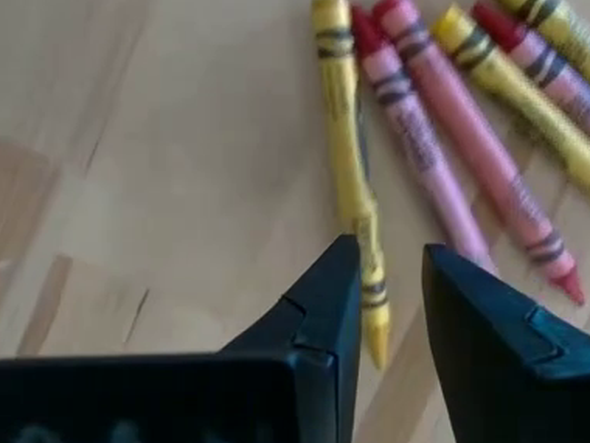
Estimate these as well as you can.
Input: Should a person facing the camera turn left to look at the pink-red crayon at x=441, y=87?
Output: yes
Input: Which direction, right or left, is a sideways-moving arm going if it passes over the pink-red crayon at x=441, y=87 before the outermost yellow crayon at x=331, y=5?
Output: left
